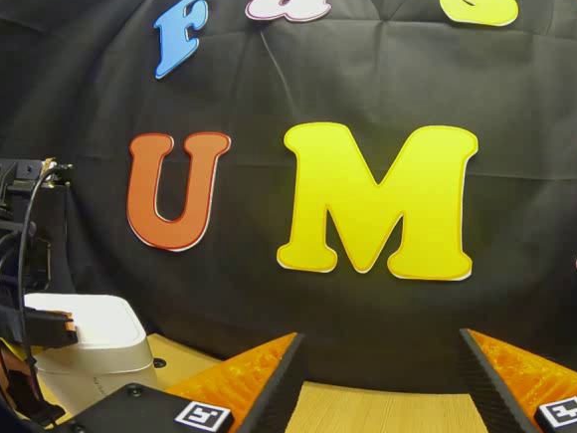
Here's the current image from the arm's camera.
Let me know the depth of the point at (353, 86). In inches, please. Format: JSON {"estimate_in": 22.7}
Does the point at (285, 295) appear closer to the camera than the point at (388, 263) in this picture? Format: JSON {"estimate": false}
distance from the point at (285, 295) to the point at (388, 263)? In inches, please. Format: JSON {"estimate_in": 8.8}
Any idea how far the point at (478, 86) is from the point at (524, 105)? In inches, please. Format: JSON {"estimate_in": 4.1}
